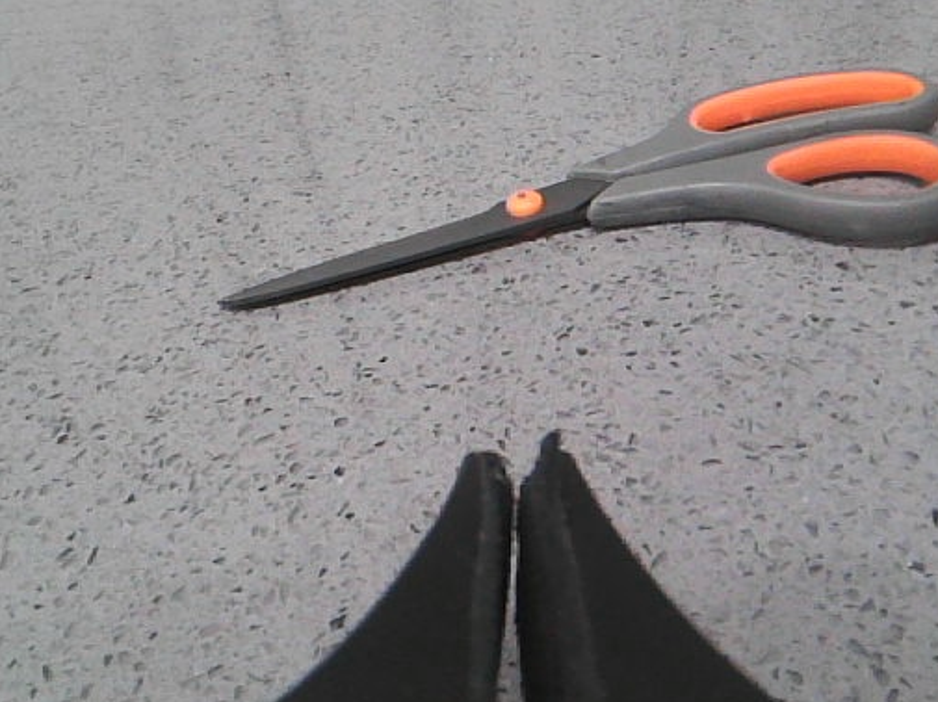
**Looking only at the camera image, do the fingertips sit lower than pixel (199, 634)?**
No

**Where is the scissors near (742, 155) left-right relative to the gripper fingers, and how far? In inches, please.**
Right: 2.5 in

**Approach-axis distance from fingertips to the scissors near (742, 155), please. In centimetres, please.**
14.4 cm

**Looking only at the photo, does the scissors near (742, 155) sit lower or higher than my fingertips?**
Higher

